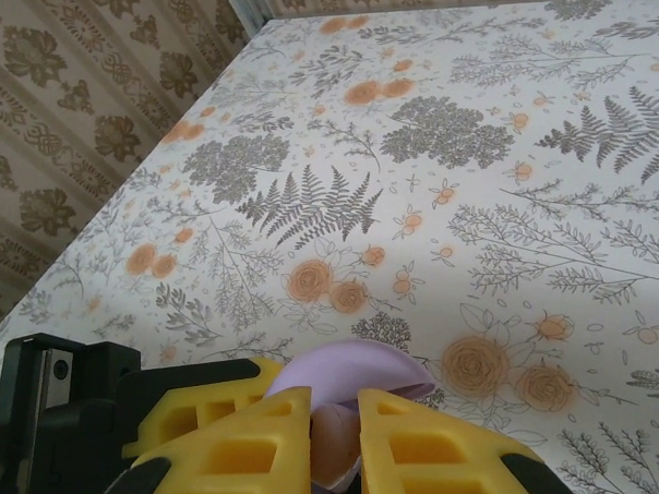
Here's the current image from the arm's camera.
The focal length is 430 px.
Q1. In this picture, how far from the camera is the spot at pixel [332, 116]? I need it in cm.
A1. 47.4 centimetres.

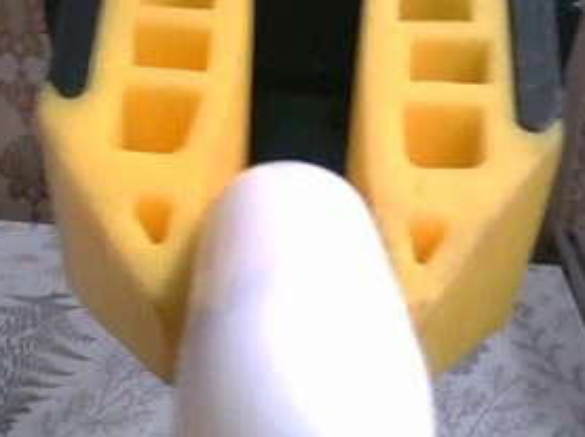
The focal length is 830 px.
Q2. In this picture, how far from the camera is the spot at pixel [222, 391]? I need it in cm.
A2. 6.0 centimetres.

